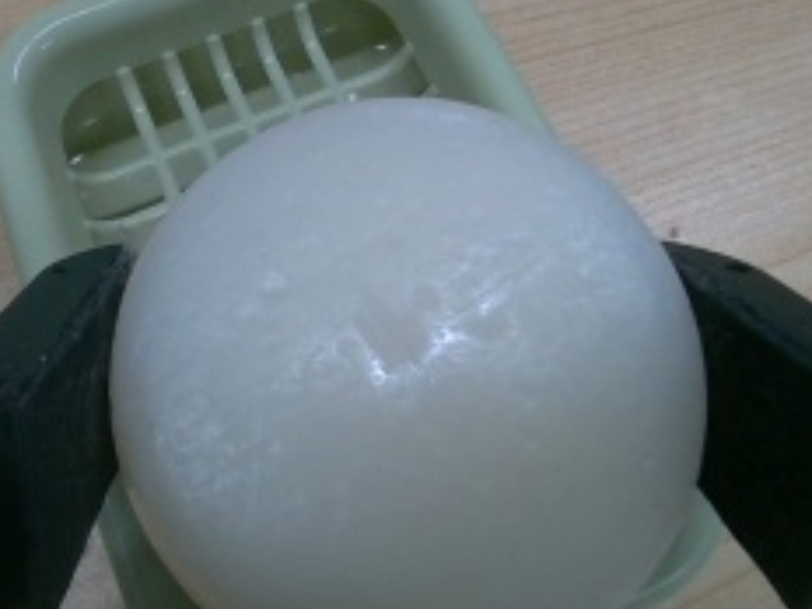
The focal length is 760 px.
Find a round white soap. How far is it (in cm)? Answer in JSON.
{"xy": [407, 369], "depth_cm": 6.8}
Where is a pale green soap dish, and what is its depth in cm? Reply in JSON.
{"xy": [320, 12], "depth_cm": 14.0}
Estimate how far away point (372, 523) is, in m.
0.066
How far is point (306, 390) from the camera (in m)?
0.069
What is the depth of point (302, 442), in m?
0.068
